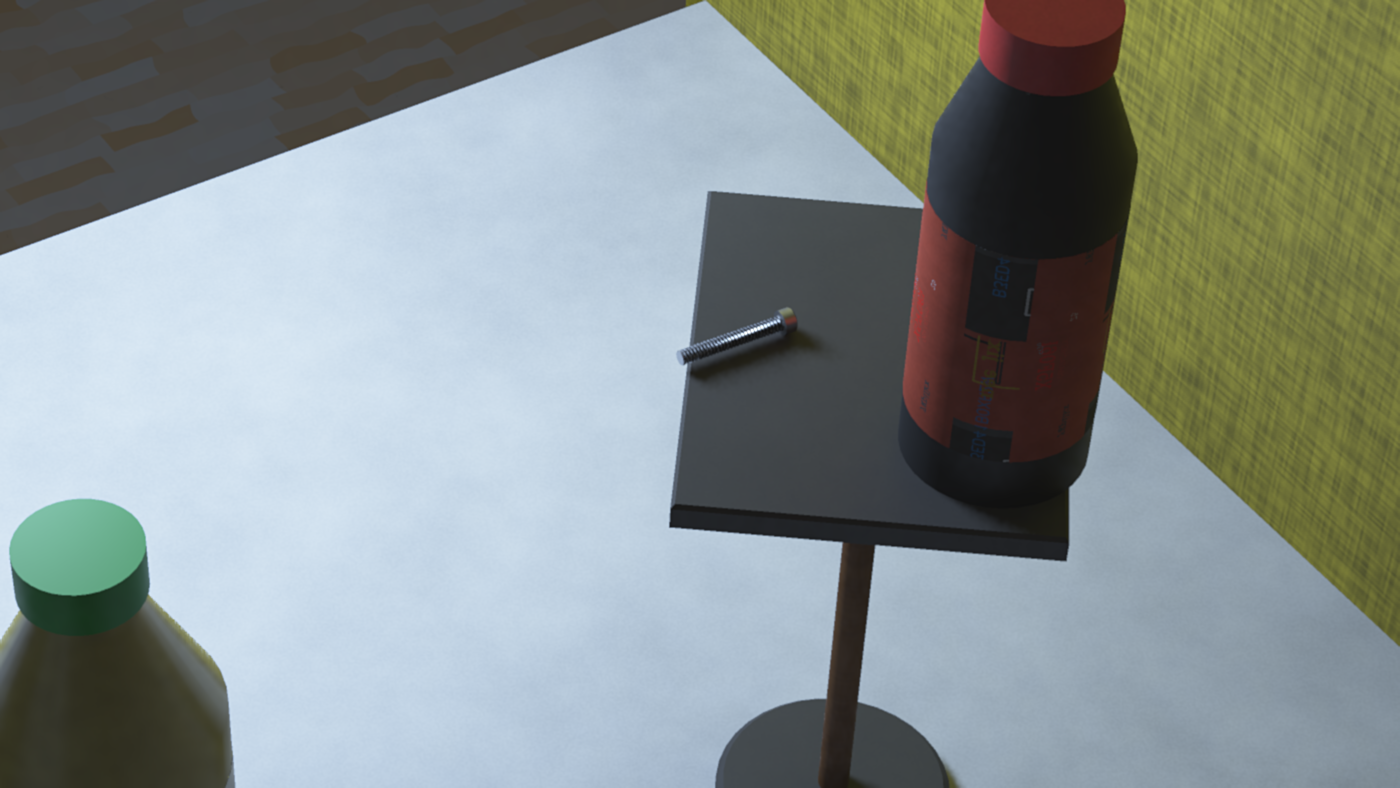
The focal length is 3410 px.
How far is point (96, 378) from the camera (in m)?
1.052
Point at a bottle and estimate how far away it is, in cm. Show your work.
Position in the image: (1019, 257)
Opposite edges: (920, 236), (1121, 262)
Span in the image = √((1121 − 920)² + (262 − 236)²) = 203 px
Actual span ≈ 4.5 cm
Depth = focal length × actual span ÷ span in the image = 3410 × 4.5 ÷ 203 = 75.6 cm
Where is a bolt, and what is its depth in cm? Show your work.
Position in the image: (740, 336)
Opposite edges: (678, 361), (796, 317)
Span in the image = √((796 − 678)² + (361 − 317)²) = 126 px
Actual span ≈ 3.2 cm
Depth = focal length × actual span ÷ span in the image = 3410 × 3.2 ÷ 126 = 86.6 cm
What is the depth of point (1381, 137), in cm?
91.6
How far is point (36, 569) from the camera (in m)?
0.747
